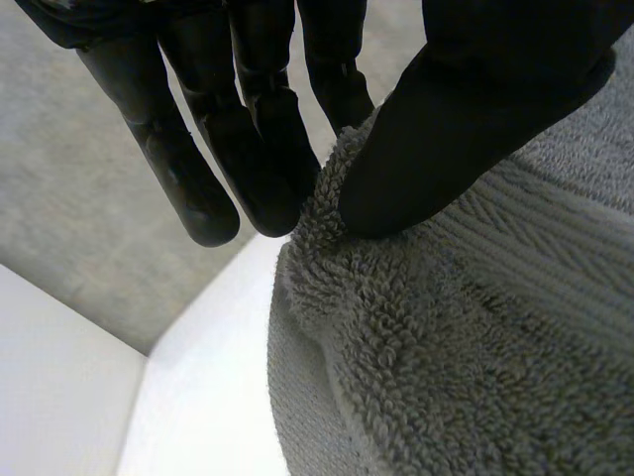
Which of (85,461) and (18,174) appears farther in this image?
(18,174)

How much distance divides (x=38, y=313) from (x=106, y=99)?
0.29 m

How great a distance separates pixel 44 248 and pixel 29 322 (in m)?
0.11

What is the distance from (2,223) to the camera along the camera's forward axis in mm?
514

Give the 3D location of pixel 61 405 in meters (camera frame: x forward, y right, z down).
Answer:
(0.407, -0.271, 0.173)

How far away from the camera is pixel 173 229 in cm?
57.4

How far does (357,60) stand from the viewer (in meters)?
0.58

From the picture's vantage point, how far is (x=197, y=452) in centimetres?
30.9

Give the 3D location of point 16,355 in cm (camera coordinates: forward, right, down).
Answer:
(41.6, -32.6, 12.3)

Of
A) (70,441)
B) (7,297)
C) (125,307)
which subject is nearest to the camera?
(70,441)

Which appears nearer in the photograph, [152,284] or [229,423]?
[229,423]

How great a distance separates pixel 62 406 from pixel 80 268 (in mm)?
213

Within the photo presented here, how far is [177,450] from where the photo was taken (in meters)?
0.33

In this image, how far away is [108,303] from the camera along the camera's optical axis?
1.893 feet

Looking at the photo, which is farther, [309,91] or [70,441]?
[309,91]

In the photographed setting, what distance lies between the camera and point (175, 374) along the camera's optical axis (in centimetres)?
45.5

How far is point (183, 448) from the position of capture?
330 mm

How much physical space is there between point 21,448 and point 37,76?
16.70 inches

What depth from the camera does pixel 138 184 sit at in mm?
546

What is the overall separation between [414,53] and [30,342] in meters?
0.65

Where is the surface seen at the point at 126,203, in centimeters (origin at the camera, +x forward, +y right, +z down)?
(54.8, -27.1, -5.3)

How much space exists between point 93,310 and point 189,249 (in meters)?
0.17

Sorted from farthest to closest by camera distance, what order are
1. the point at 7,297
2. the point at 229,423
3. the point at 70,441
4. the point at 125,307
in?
the point at 125,307 > the point at 7,297 > the point at 70,441 > the point at 229,423
